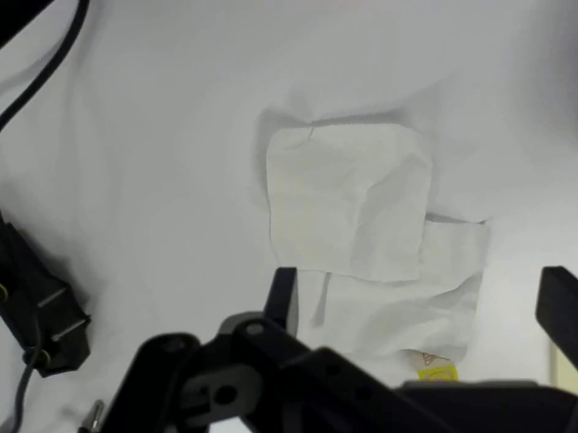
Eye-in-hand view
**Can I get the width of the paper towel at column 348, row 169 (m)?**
0.119 m

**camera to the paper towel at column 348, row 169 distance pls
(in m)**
0.326 m

